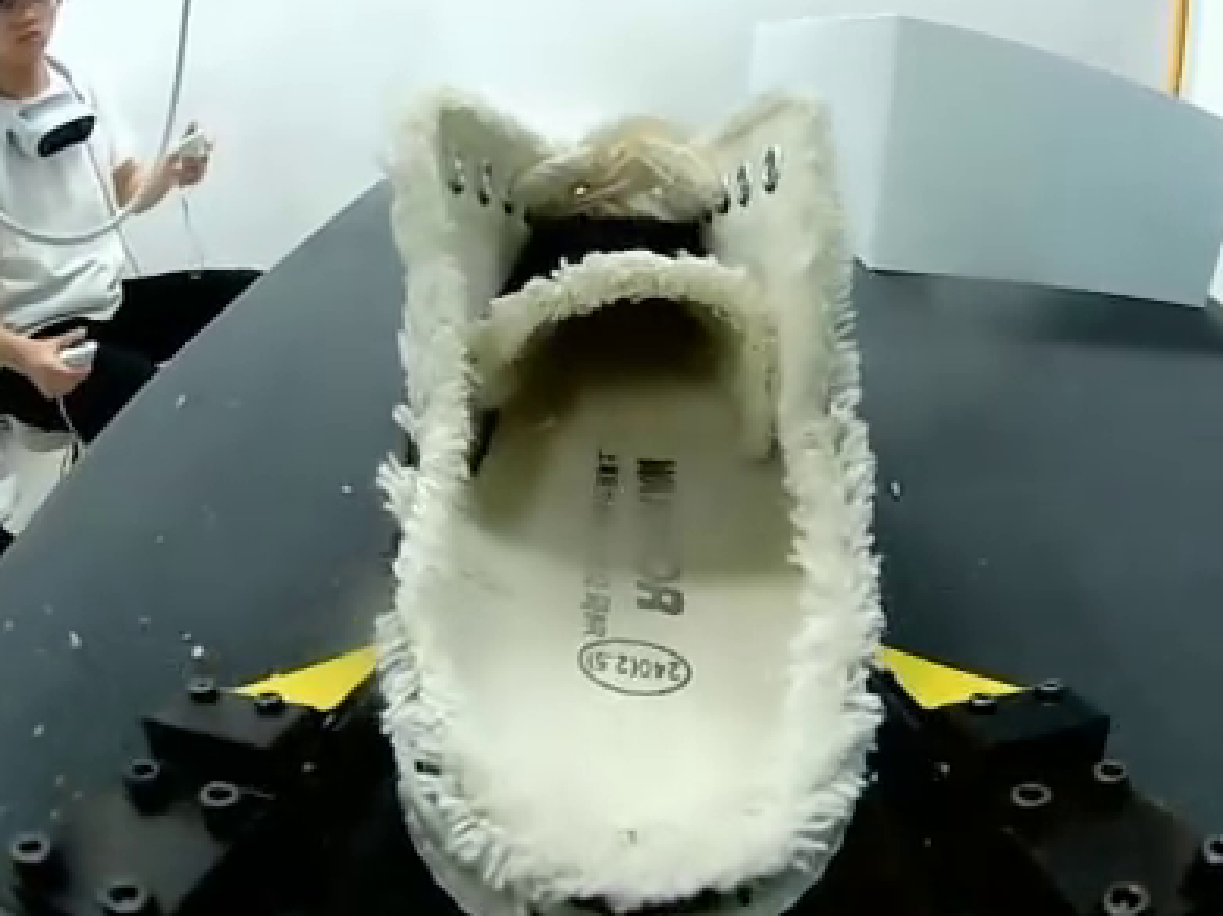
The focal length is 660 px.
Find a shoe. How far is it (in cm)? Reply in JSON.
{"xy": [628, 403], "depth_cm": 16.6}
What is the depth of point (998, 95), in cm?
27.7
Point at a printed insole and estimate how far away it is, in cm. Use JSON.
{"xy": [628, 588], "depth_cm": 11.5}
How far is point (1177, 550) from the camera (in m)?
0.15
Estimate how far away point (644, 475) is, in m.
0.14
